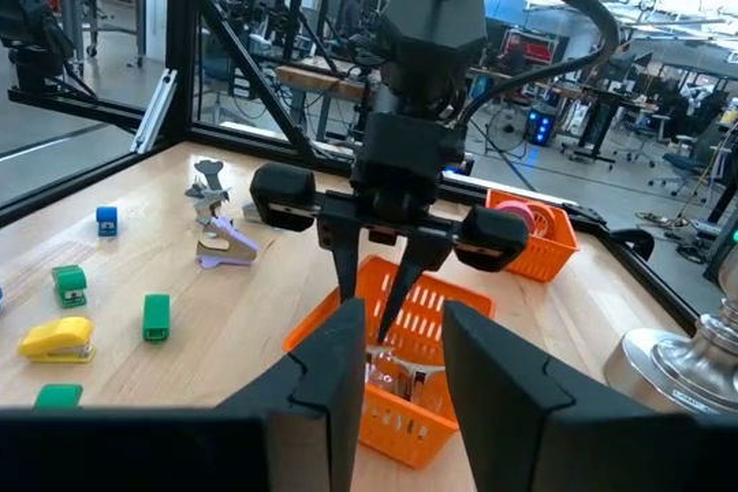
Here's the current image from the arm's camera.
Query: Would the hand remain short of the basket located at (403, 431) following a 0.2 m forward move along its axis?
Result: nope
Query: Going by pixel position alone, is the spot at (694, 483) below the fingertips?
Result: yep
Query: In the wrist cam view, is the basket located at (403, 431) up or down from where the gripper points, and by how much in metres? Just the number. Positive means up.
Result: -0.13
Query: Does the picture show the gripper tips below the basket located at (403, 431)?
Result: nope
